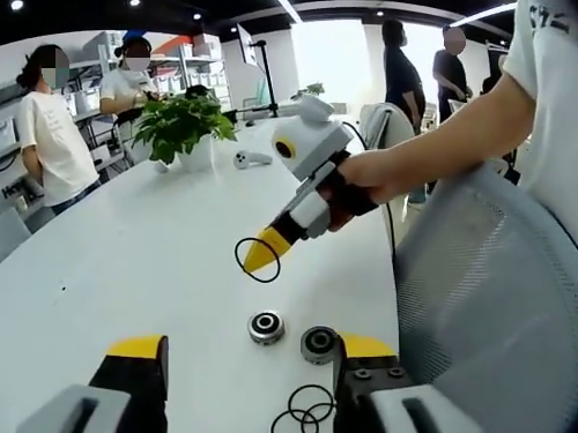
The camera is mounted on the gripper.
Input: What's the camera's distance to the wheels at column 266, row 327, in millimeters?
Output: 249
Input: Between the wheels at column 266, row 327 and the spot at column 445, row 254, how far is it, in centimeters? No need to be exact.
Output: 25
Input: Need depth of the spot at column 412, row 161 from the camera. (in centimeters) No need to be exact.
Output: 25
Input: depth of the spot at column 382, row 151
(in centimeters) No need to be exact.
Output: 25
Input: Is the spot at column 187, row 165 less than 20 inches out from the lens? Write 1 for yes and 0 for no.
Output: 0
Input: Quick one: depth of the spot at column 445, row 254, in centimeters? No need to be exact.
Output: 27
